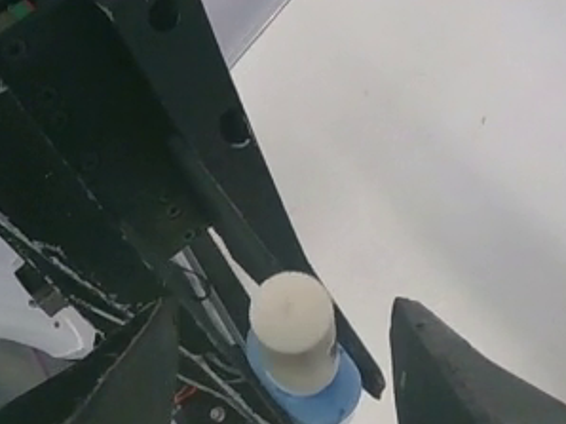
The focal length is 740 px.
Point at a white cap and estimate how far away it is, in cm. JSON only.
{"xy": [291, 305], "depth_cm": 13.2}
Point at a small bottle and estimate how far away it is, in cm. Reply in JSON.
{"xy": [299, 362], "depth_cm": 13.8}
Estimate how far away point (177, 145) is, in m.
0.184
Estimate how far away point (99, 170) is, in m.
0.190
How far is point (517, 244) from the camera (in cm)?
58.2
